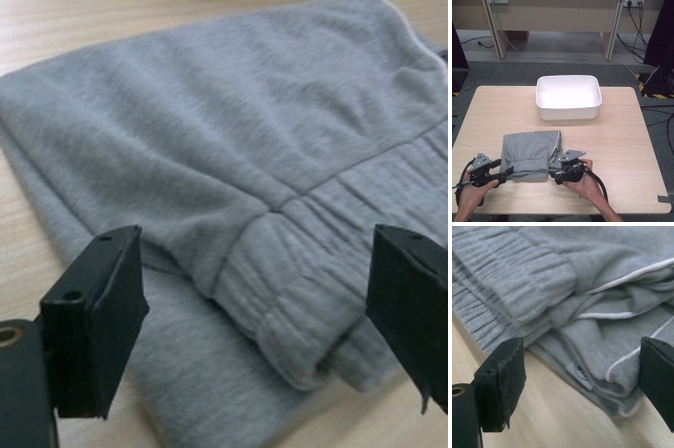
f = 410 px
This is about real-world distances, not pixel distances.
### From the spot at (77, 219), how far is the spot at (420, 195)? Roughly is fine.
13 centimetres.

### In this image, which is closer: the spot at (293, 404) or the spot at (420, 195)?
The spot at (293, 404).

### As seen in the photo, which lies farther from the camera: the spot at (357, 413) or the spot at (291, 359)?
The spot at (357, 413).

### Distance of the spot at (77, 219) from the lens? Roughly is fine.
16 centimetres.

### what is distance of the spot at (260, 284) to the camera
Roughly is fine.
12 centimetres.

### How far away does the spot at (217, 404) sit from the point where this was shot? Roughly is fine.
11 centimetres.

